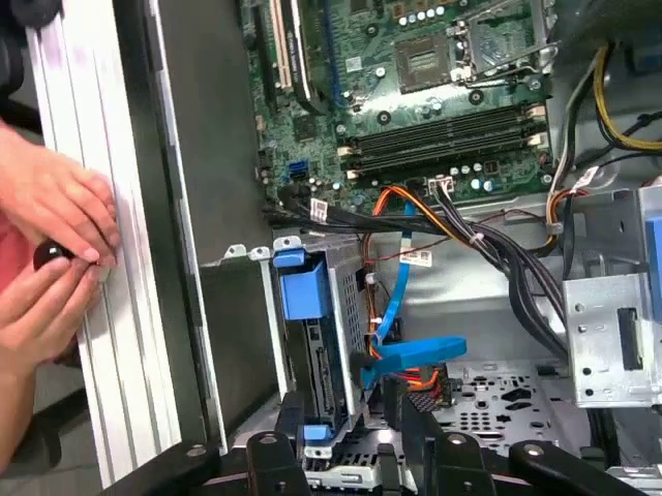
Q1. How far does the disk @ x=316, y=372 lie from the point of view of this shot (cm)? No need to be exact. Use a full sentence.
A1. The disk @ x=316, y=372 is at a depth of 24 centimeters.

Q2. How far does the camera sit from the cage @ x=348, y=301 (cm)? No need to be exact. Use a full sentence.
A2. The cage @ x=348, y=301 lies at roughly 26 centimeters from the camera.

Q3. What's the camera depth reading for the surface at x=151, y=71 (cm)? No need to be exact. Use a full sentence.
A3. Measured from the camera, the surface at x=151, y=71 is 24 centimeters away.

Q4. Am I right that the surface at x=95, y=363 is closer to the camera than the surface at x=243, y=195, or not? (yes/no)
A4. no

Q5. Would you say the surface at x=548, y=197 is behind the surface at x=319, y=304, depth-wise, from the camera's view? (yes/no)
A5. yes

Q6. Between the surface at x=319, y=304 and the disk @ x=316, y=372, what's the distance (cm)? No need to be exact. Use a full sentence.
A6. The direct distance between the surface at x=319, y=304 and the disk @ x=316, y=372 works out to 4 centimeters.

